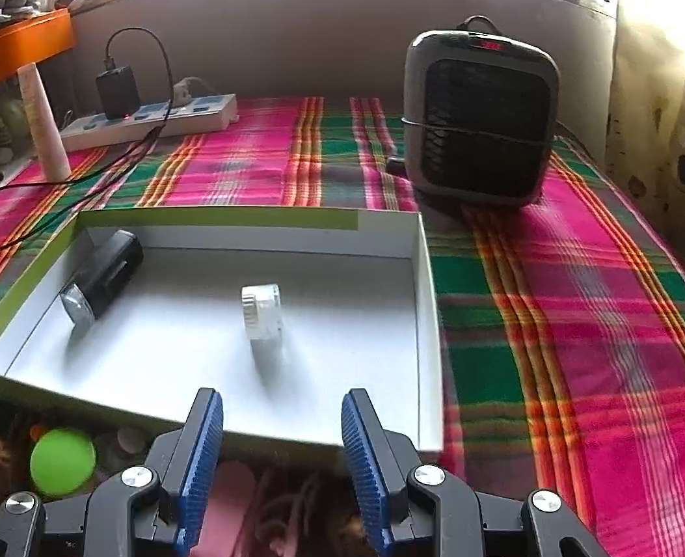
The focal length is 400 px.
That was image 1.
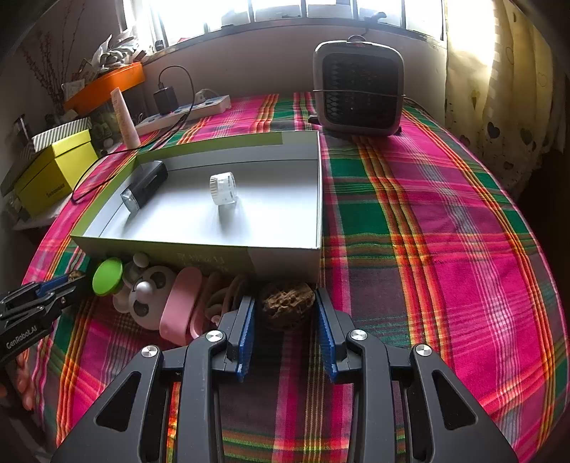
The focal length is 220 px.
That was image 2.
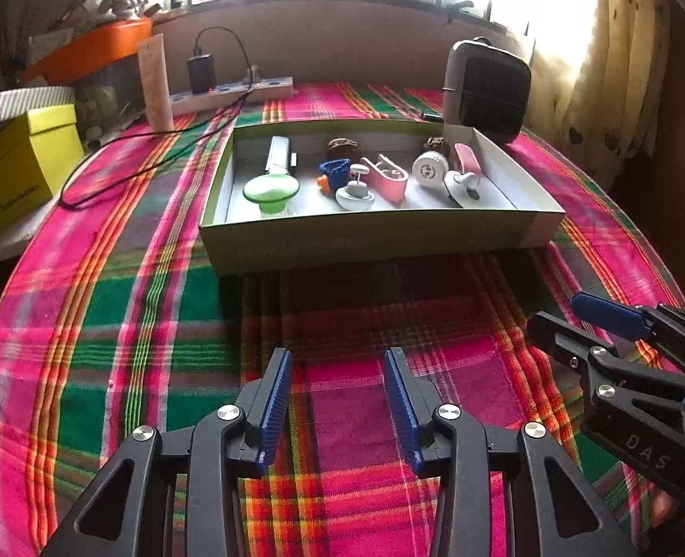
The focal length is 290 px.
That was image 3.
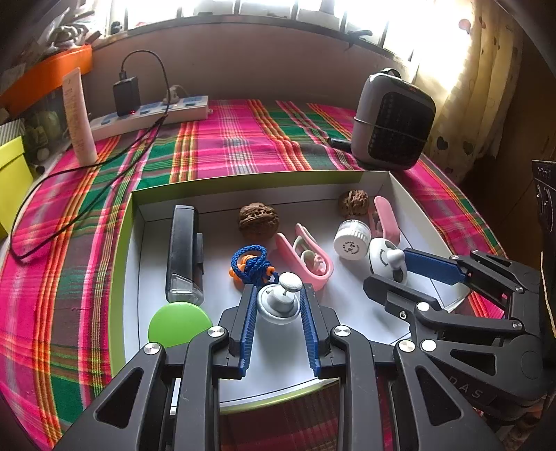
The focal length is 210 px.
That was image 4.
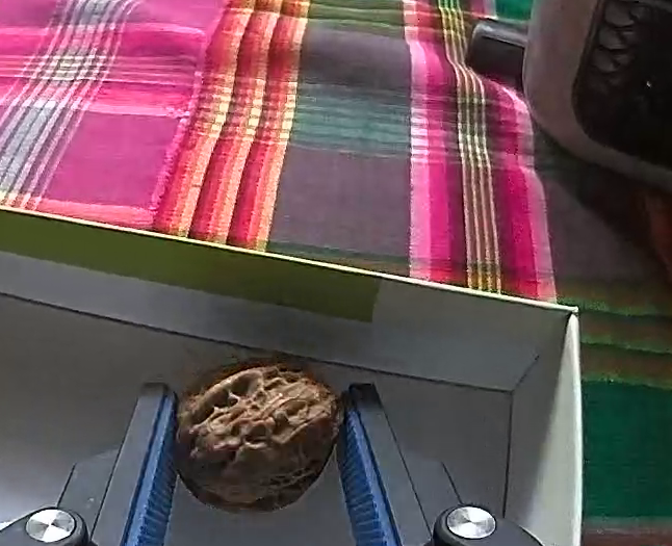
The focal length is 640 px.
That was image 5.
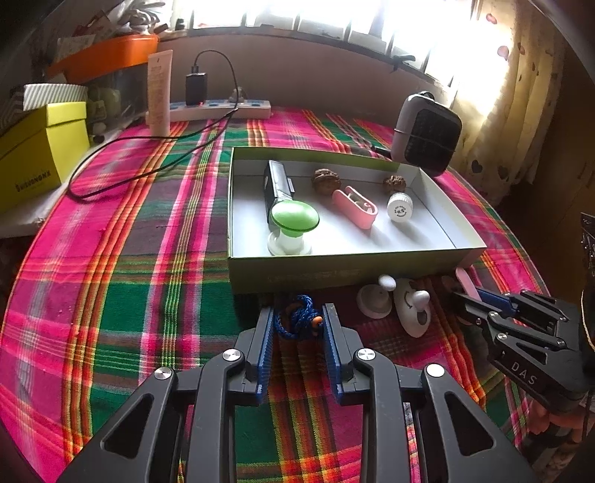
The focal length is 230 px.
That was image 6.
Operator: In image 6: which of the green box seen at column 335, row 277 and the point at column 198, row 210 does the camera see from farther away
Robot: the point at column 198, row 210
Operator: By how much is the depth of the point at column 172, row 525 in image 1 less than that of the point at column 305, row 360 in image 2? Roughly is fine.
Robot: 4 centimeters
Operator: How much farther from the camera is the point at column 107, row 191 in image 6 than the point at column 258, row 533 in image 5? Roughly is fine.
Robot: 7 centimeters
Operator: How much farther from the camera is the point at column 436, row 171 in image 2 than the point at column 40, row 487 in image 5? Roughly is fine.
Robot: 9 centimeters
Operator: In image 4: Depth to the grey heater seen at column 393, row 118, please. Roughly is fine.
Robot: about 21 centimeters
